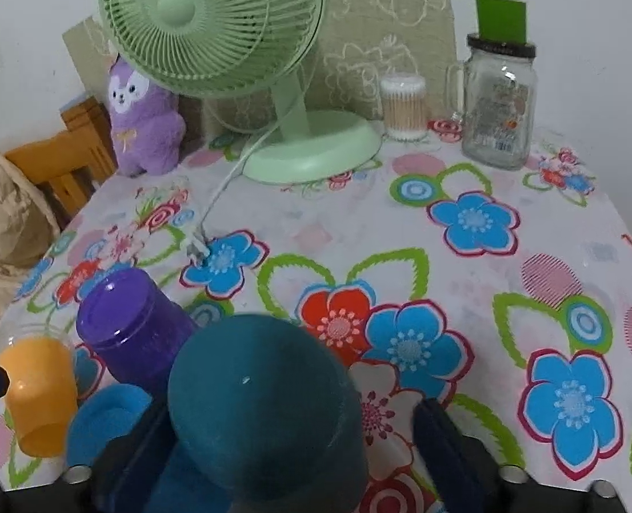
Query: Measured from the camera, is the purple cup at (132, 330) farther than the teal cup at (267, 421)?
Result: yes
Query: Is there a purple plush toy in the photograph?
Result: Yes, a purple plush toy is present in the photograph.
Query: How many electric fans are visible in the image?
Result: There is one electric fan visible in the image.
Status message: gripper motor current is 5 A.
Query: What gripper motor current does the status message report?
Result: The status message reports a gripper motor current of 5 A.
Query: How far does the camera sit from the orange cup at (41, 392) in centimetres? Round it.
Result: roughly 17 centimetres
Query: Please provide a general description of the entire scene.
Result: The scene shows a table covered with a colourful floral cloth, with several plastic cups gathered in the foreground near the gripper. Towards the back stand a pale green fan, a purple plush toy, a container of cotton swabs and a clear glass jar with a handle. Part of a wooden piece of furniture is visible at the left.
